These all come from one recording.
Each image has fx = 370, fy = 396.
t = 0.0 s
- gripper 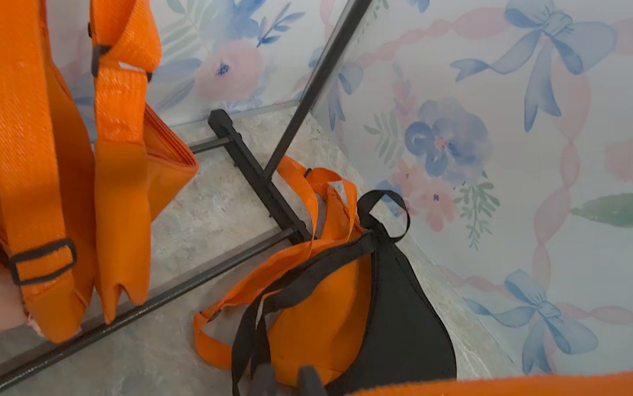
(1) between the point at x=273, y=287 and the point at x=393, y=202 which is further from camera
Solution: the point at x=393, y=202
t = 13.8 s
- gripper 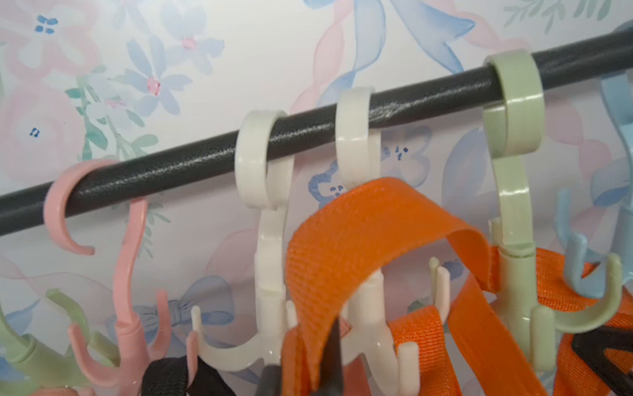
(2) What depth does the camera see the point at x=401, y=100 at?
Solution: roughly 15.7 cm
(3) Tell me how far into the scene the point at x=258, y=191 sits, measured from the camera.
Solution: roughly 15.8 cm
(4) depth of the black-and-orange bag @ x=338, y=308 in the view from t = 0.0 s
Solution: roughly 51.1 cm
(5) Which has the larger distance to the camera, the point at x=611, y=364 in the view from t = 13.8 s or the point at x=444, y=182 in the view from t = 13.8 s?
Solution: the point at x=444, y=182 in the view from t = 13.8 s
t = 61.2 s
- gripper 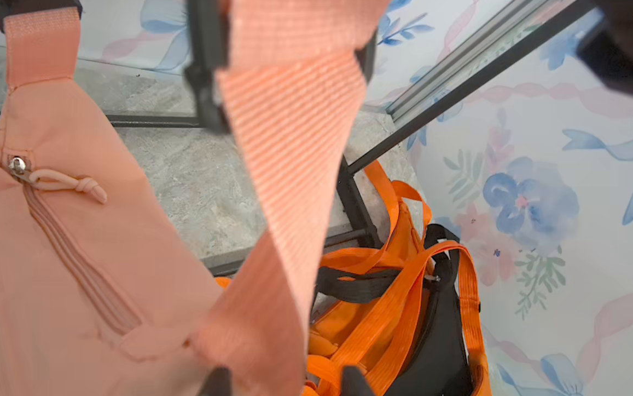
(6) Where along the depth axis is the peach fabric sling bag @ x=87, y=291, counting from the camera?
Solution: roughly 14.8 cm
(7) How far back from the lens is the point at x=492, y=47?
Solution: roughly 69.3 cm
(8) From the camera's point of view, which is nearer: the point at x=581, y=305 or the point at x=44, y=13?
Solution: the point at x=44, y=13
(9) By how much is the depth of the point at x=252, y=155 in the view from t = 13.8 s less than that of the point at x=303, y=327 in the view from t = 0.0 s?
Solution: 32.3 cm
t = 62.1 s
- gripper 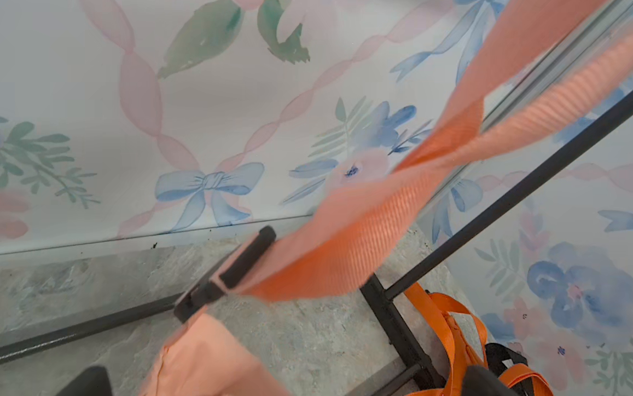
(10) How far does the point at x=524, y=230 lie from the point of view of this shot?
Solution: roughly 69.9 cm
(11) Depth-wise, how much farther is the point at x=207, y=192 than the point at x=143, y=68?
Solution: roughly 16.9 cm
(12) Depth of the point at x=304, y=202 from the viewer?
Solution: roughly 61.1 cm
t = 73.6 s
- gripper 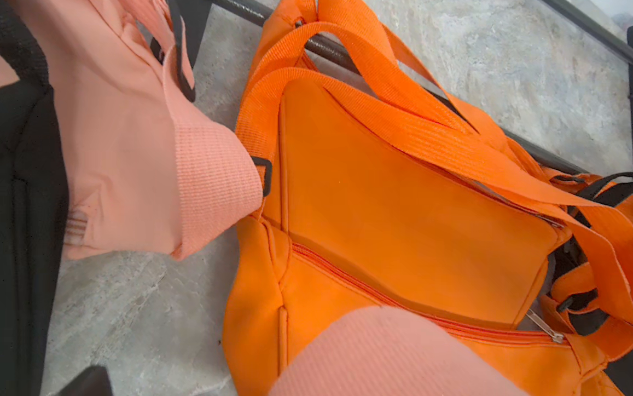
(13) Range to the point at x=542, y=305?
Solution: roughly 36.8 cm
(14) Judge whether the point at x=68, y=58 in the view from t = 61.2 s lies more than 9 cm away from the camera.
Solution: yes
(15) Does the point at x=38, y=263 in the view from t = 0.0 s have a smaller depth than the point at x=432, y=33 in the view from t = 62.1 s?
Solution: yes
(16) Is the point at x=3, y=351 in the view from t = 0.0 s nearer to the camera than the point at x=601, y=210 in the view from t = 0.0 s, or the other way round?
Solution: the point at x=3, y=351 in the view from t = 0.0 s
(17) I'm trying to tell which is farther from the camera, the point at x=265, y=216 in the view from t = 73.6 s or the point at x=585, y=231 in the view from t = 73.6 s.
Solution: the point at x=585, y=231 in the view from t = 73.6 s
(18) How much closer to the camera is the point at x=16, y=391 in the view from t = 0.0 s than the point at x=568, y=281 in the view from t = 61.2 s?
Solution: 31.5 cm
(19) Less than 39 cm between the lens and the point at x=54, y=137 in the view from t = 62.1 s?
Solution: yes
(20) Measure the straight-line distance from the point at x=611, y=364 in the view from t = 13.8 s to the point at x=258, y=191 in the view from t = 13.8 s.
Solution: roughly 22.1 cm
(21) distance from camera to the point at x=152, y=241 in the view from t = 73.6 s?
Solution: roughly 17.1 cm
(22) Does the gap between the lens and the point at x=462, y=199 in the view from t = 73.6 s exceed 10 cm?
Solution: yes
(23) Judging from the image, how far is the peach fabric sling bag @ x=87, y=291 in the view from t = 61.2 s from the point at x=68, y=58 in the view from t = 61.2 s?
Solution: roughly 12.7 cm
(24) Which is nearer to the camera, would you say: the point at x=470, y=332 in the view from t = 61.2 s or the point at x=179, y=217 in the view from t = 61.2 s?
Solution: the point at x=179, y=217 in the view from t = 61.2 s
